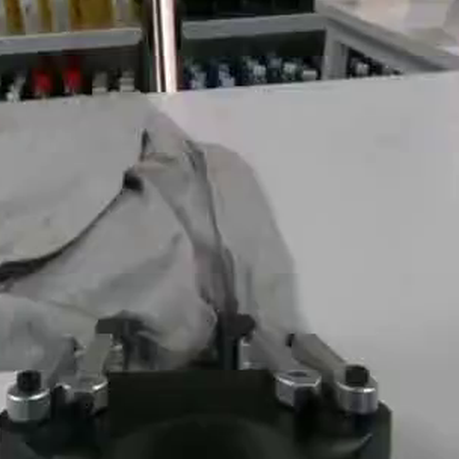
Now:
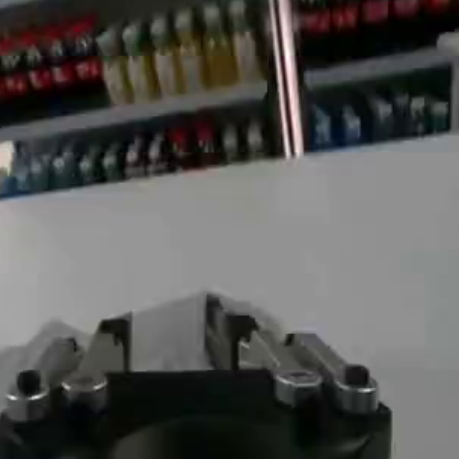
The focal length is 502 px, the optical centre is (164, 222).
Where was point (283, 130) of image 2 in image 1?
[156, 82]
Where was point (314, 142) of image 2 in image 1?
hidden
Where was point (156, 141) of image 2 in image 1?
[16, 83]
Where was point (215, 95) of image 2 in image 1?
[85, 37]
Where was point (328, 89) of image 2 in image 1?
[205, 44]
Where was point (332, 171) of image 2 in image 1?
[221, 108]
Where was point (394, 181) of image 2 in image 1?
[290, 122]
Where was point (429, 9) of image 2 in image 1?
out of view
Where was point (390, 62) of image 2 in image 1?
[267, 20]
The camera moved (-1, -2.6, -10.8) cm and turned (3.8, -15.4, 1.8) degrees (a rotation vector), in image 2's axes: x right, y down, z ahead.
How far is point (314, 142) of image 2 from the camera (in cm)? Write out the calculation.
In image 1: hidden, so can't triangulate
Estimated depth: about 135.3 cm
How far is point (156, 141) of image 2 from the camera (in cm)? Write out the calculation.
In image 1: (16, 83)
Lens distortion: small
Without the rotation = (16, 83) rotated by (-3.8, 15.4, -1.8) degrees = (153, 126)
Disparity in y = 126 - 141 = -15 px
Pixels from centre = 126 - 222 = -96 px
Depth = (focal length * move down - pixels from centre * move ahead) / disparity = (502 * (-2.6) - (-96) * (-10.8)) / (-15) = (-1305.2 - 1036.8) / (-15) = -2342 / (-15) = 156.1 cm
